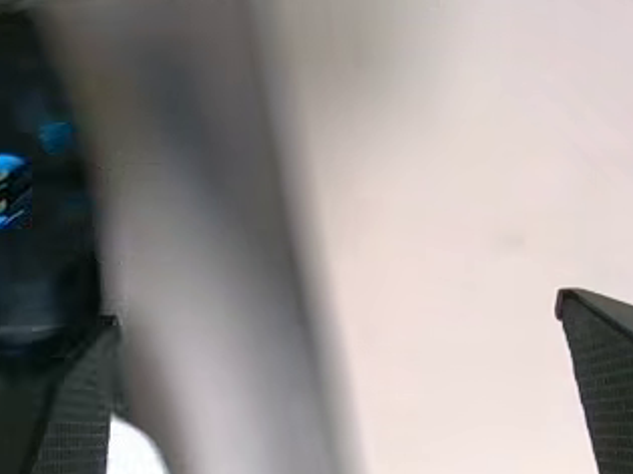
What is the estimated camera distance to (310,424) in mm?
200

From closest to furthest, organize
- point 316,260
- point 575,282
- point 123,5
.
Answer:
point 123,5, point 316,260, point 575,282

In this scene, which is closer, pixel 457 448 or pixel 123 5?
pixel 123 5

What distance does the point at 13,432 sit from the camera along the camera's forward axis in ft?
0.290

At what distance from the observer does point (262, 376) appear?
0.627 feet

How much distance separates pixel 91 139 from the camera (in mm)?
163

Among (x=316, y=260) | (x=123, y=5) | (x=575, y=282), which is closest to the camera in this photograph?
(x=123, y=5)

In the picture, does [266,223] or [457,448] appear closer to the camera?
[266,223]

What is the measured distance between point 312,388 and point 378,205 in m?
0.050

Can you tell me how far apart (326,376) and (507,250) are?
0.224ft

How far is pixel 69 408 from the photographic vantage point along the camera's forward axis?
0.100 meters

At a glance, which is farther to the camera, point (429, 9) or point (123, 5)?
point (429, 9)

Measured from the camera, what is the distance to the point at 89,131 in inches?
6.43

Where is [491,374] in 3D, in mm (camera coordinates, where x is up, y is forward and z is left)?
(-41, 234, -52)

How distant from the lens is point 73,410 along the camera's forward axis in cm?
10.2

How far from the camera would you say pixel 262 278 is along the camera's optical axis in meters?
0.188

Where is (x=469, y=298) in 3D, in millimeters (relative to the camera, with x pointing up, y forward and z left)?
(-18, 225, -43)

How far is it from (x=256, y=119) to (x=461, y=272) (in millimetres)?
76

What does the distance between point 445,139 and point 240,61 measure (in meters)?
0.063

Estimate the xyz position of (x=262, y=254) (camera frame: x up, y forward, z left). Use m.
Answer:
(-0.004, 0.188, 0.013)

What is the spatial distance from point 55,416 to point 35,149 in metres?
0.071

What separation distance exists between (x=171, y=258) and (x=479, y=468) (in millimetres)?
121

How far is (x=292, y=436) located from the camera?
198 mm
